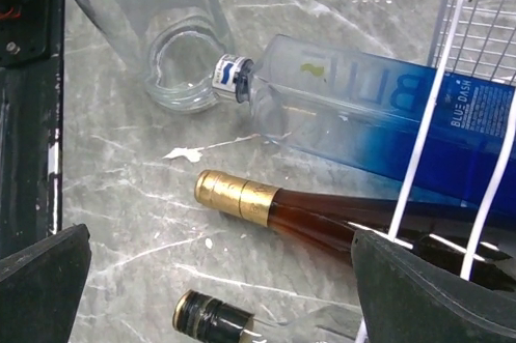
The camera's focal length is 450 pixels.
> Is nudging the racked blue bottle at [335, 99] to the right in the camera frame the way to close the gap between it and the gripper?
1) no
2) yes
1
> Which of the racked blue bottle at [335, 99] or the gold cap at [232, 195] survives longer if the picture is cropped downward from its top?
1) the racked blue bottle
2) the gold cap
2
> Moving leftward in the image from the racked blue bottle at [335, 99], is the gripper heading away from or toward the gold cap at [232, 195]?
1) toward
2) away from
1
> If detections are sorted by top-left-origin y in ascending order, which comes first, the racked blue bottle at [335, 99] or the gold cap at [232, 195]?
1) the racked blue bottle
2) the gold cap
1
